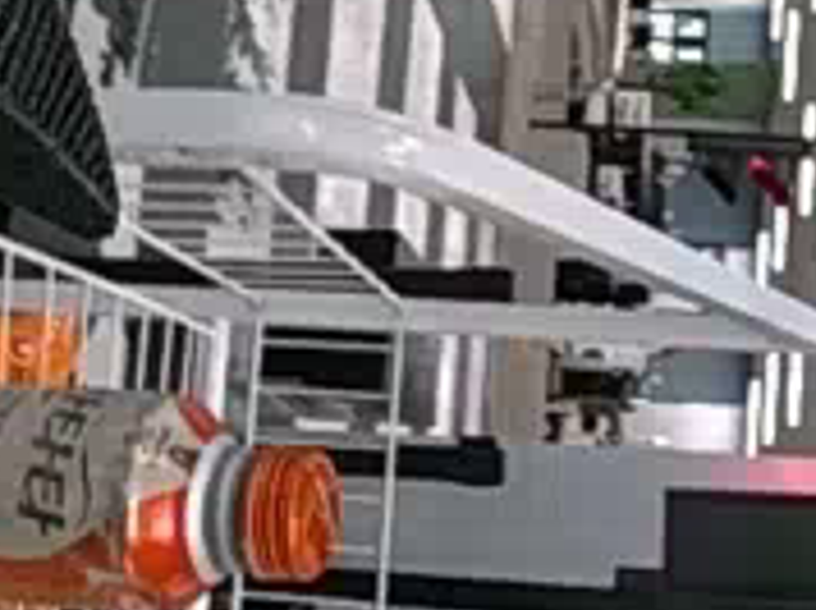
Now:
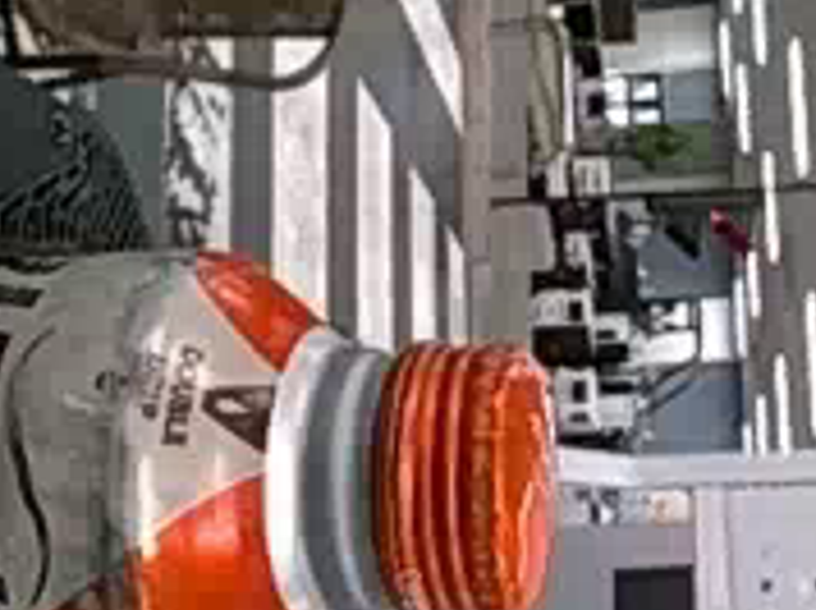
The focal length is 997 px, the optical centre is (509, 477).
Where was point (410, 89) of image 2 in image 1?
[464, 0]
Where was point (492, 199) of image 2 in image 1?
[532, 120]
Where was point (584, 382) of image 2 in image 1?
[602, 319]
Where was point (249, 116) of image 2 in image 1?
out of view
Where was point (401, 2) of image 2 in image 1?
out of view
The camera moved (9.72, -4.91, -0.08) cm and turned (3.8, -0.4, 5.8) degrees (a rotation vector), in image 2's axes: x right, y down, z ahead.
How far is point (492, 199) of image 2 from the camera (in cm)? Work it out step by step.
Same point in image 1: (532, 120)
Lens distortion: small
Corrected for the turn = (532, 120) rotated by (-3.8, 0.4, -5.8) degrees = (506, 192)
Parallax in x = 506 − 492 = 14 px
Pixels from centre = 506 − 509 = -3 px
Depth = (focal length × move right − pixels from centre × move ahead) ÷ parallax = (997 × 9.72 − (-3) × (-0.08)) ÷ 14 = (9690.84 − 0.24) ÷ 14 = 9690.6 ÷ 14 = 692.2 cm
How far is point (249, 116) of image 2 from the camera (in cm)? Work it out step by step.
Same point in image 1: out of view, so can't triangulate
Depth ≈ 319.6 cm
